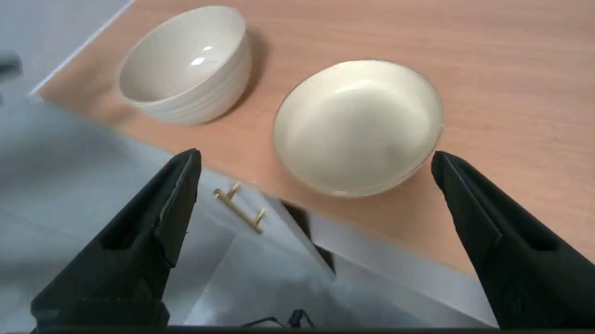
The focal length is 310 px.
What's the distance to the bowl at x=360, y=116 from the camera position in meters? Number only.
0.310

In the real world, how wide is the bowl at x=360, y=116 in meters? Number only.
0.152

